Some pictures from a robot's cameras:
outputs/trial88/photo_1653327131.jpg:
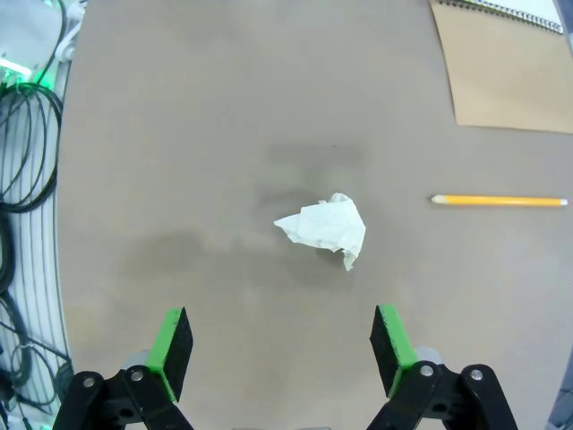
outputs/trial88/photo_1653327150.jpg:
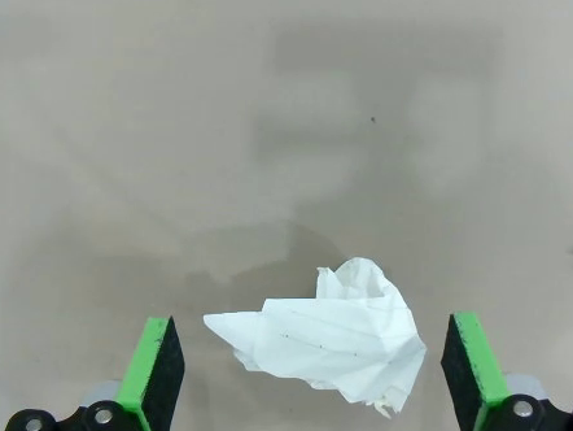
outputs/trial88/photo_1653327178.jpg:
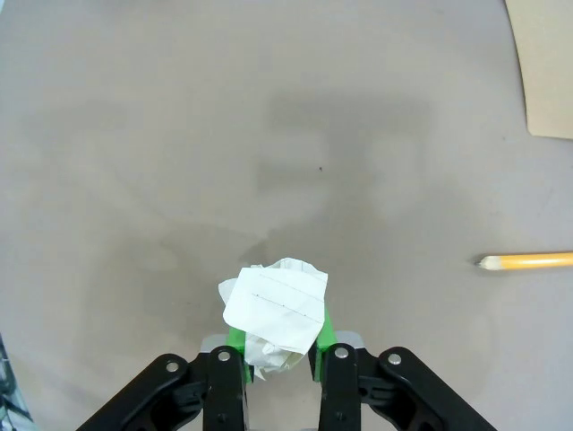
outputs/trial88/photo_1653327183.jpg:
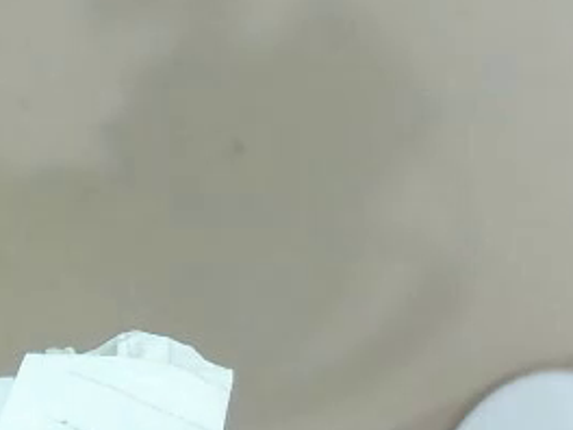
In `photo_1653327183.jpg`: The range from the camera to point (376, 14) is 31.9 cm.
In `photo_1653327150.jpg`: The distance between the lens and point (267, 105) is 15.8 cm.
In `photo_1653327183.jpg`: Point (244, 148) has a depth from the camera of 32.2 cm.
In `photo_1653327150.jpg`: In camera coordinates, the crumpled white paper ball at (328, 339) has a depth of 12.5 cm.
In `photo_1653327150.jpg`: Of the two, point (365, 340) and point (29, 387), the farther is point (29, 387).
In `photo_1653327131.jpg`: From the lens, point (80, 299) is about 27.6 cm away.
